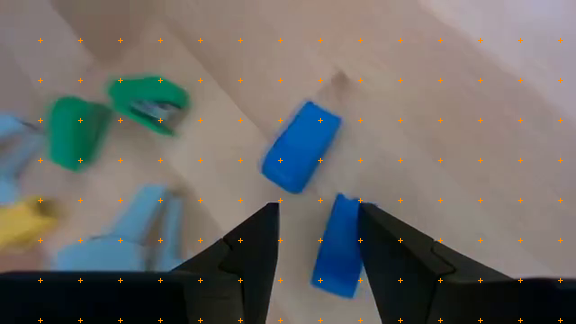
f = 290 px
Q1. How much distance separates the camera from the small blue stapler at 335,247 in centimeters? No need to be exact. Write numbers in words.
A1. Eleven centimetres.

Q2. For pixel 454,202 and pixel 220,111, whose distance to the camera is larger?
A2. Pixel 220,111.

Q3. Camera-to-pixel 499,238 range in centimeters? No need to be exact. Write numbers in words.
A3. Twelve centimetres.

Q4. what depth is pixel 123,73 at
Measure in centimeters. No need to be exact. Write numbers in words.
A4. Seventeen centimetres.

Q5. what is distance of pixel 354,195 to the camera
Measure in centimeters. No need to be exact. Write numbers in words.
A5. Thirteen centimetres.

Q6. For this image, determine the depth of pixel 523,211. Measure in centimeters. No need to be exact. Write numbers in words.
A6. Twelve centimetres.

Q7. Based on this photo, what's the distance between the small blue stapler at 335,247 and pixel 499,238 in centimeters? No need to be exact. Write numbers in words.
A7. Seven centimetres.

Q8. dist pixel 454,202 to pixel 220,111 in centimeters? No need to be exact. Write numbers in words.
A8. Twelve centimetres.

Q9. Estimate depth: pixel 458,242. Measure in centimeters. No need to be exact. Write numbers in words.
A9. Twelve centimetres.

